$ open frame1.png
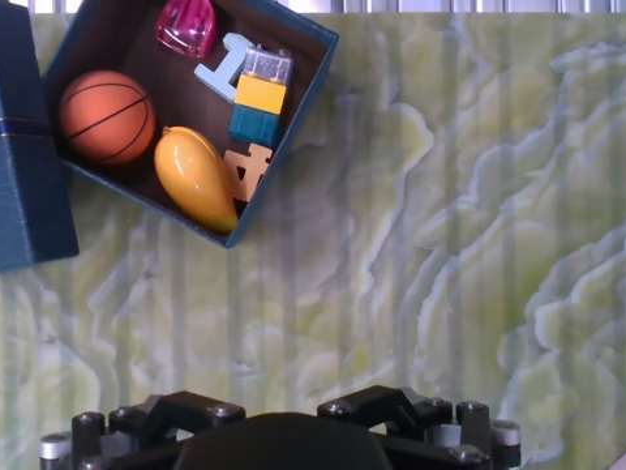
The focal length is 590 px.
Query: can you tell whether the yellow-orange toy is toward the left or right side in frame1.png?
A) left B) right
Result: A)
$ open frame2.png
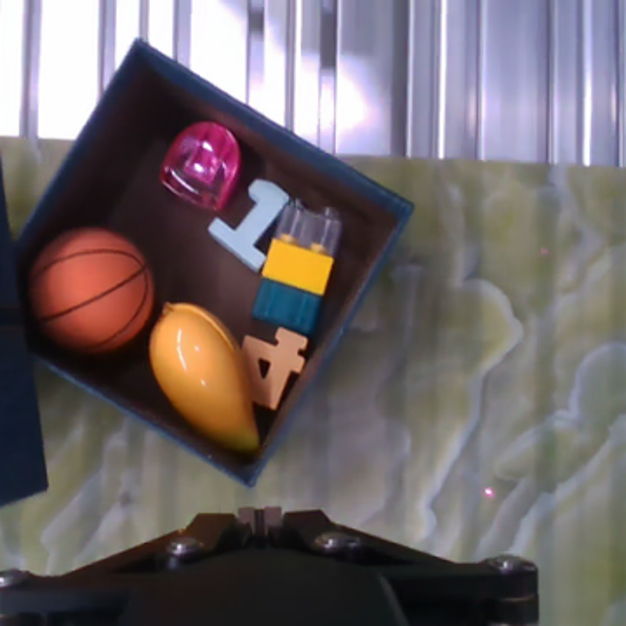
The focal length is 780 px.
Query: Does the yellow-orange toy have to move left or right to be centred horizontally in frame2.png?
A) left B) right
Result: B)
